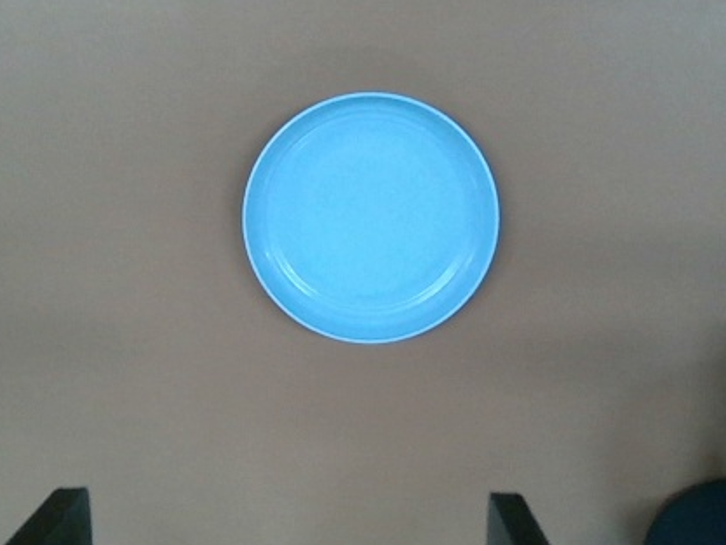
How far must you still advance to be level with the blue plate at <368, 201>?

0.38 m.

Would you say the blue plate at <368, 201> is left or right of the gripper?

Right.

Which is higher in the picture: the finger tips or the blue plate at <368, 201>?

The blue plate at <368, 201>.

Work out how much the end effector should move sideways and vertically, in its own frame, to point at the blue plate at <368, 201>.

Right 0.04 m / up 0.07 m.

